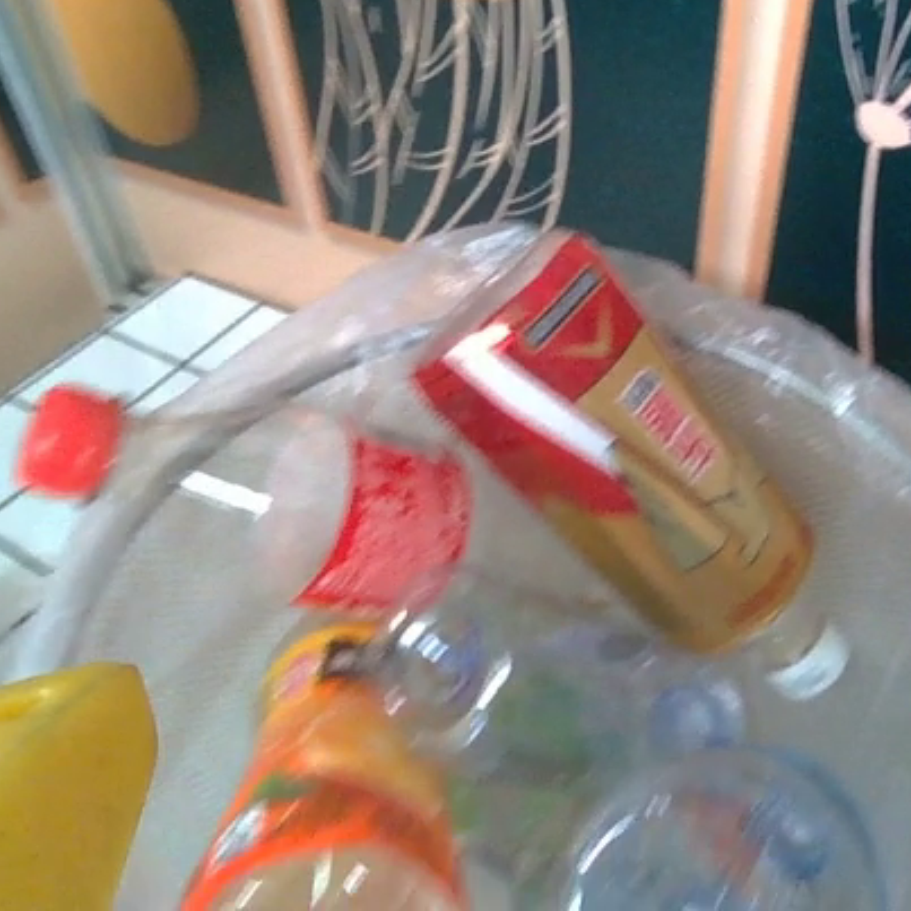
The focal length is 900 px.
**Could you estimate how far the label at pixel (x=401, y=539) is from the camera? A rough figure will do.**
27 cm.

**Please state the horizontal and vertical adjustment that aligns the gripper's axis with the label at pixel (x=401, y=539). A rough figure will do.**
4 cm to the left, 9 cm down.

